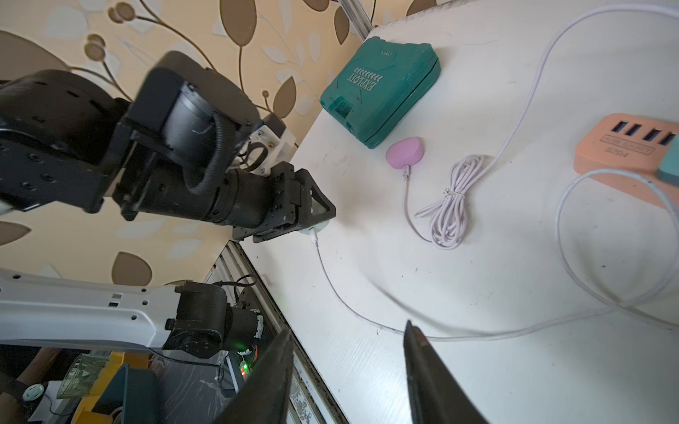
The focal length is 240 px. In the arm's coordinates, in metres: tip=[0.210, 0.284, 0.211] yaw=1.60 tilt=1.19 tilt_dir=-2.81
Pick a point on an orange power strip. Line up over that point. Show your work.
Orange power strip: at (616, 142)
Spot straight below the gripper: (475, 371)
Offset right in the image: about 0.169 m
Offset up in the image: about 0.151 m
Image right, in the arm's axes = (cos(yaw), sin(yaw)) = (cos(1.60), sin(1.60)) = (-0.029, 1.000)
Image up, in the arm's axes = (-sin(yaw), cos(yaw)) = (-1.000, -0.029)
Move = offset right * image right + offset up * image up = 0.169 * (-0.029, 1.000) + 0.151 * (-1.000, -0.029) = (-0.156, 0.165) m
Goal = tip + move = (0.210, 0.284) + (-0.156, 0.165) = (0.054, 0.449) m
Length of the move = sqrt((-0.156)^2 + 0.165^2) = 0.227 m
Lined up before moving (within 0.02 m)? 0.227 >= 0.02, so no
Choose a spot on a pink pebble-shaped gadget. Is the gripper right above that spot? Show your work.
Pink pebble-shaped gadget: at (406, 151)
Spot straight below the gripper: (475, 371)
Offset right in the image: about -0.015 m
Offset up in the image: about 0.274 m
Image right, in the arm's axes = (cos(yaw), sin(yaw)) = (cos(1.60), sin(1.60)) = (-0.029, 1.000)
Image up, in the arm's axes = (-sin(yaw), cos(yaw)) = (-1.000, -0.029)
Move = offset right * image right + offset up * image up = -0.015 * (-0.029, 1.000) + 0.274 * (-1.000, -0.029) = (-0.274, -0.023) m
Goal = tip + move = (0.210, 0.284) + (-0.274, -0.023) = (-0.064, 0.261) m
Length of the move = sqrt((-0.274)^2 + (-0.023)^2) = 0.275 m
Lined up (within 0.02 m)? 0.275 >= 0.02, so no
